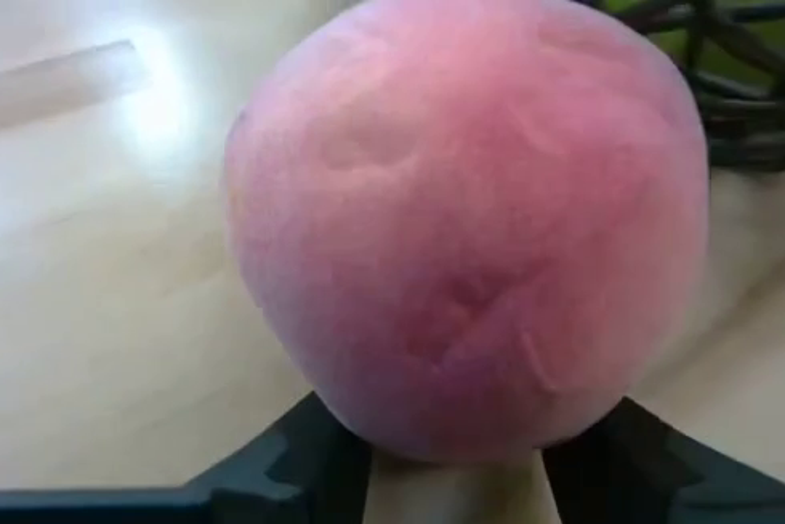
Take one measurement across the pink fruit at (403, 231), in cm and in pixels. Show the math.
Real size ≈ 6.5 cm
Edges: (231, 231), (705, 231)
Size in pixels = 705 - 231 = 474 px
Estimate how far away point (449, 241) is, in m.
0.061
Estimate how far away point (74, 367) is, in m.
0.118
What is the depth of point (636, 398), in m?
0.136
